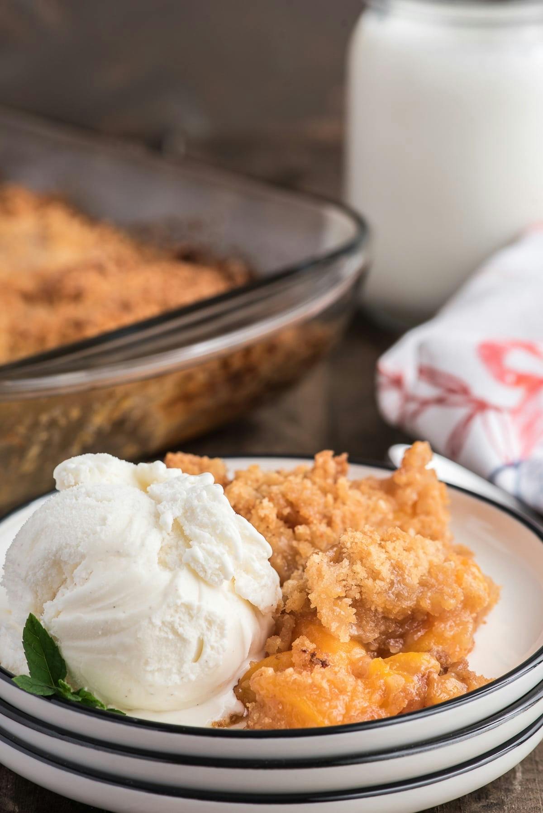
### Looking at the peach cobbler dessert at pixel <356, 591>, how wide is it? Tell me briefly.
Around 7.3 centimetres, I'd say.

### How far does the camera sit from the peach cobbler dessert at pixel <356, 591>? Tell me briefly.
Close to 40.0 centimetres.

